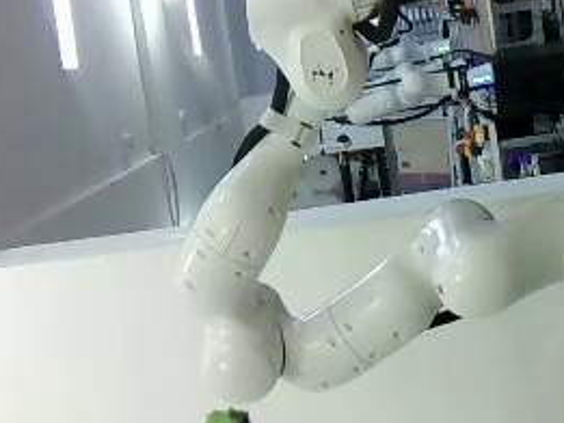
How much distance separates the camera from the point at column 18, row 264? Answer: 233.5 cm
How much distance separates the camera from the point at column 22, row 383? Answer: 242.3 cm
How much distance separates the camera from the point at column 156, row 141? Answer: 503.4 cm
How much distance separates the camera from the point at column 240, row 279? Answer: 100.9 cm
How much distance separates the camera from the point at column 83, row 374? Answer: 236.4 cm
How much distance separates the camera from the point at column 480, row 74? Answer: 343.9 cm
